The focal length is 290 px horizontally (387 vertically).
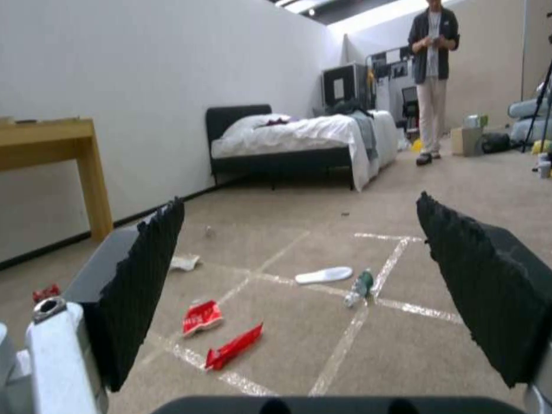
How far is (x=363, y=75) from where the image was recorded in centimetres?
615.7

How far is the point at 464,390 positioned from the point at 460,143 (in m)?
3.489

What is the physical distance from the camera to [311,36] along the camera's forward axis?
610.8cm

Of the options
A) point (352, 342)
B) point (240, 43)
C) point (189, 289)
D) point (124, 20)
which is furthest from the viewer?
point (240, 43)

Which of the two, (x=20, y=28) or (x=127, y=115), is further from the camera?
(x=127, y=115)

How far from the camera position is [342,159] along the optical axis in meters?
2.825

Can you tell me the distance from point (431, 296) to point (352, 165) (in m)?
1.666

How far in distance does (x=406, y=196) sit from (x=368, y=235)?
0.823m

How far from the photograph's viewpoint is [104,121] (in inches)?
110.27

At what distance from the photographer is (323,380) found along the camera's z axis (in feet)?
2.743

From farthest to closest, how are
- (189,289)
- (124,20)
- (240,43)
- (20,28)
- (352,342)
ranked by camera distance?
1. (240,43)
2. (124,20)
3. (20,28)
4. (189,289)
5. (352,342)

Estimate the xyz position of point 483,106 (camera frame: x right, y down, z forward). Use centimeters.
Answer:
(384.2, -140.5, 525.4)

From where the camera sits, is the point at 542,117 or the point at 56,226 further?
the point at 542,117

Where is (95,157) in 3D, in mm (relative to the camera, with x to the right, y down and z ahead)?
(-1468, -300, 2344)

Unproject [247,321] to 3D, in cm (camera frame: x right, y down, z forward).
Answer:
(-11.4, 34.6, 115.5)

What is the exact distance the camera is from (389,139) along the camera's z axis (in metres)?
3.565

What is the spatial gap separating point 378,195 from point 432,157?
4.972ft

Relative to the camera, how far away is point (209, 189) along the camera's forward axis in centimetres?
381.5

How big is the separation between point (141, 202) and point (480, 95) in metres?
5.863

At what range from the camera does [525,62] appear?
4.839m

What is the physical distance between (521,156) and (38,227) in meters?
4.691

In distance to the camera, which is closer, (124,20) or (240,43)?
(124,20)

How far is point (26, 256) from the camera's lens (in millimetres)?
2314
